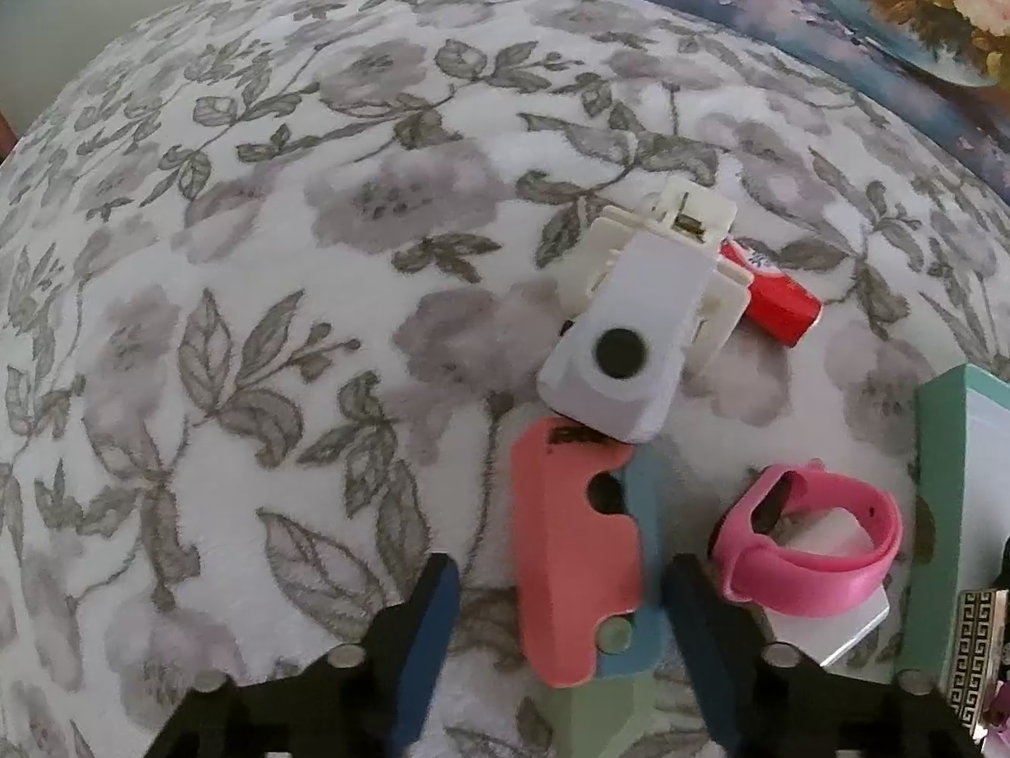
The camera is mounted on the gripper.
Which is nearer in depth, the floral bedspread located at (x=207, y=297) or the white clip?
white clip
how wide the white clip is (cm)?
5.5
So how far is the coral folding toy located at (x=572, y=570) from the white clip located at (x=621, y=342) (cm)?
5.7
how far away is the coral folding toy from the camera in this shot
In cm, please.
11.7
